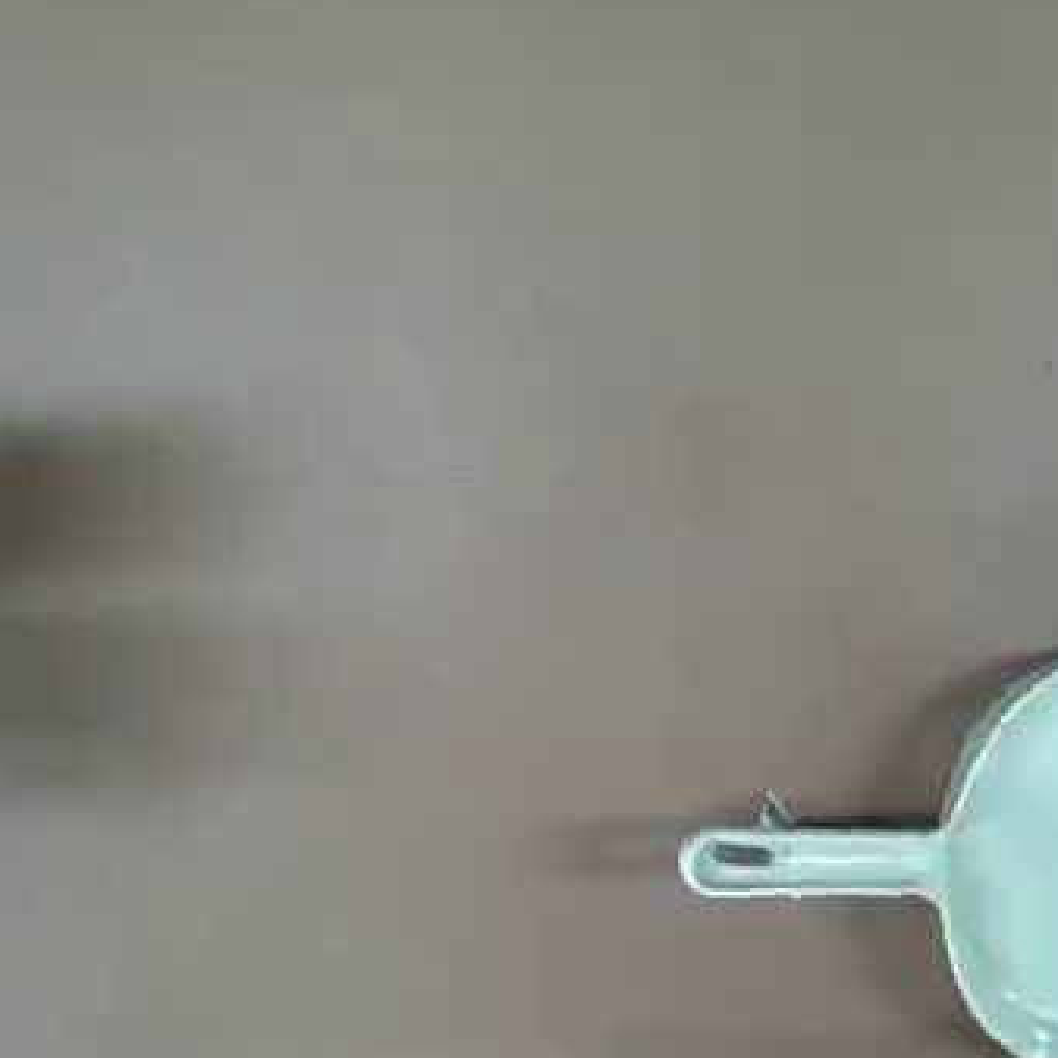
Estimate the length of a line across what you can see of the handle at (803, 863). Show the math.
Actual size ≈ 12.8 cm
Edge pixels: (679, 863), (933, 863)
Apparent size = 933 − 679 = 254 px
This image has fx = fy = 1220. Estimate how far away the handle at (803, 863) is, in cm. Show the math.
Distance = focal length × actual size / apparent size = 1220 × 12.8 / 254 = 61.5 cm
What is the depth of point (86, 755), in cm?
64.5
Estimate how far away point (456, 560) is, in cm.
62.4
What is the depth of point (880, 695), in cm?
62.9
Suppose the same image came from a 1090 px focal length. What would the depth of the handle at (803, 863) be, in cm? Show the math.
Distance = focal length × actual size / apparent size = 1090 × 12.8 / 254 = 54.9 cm
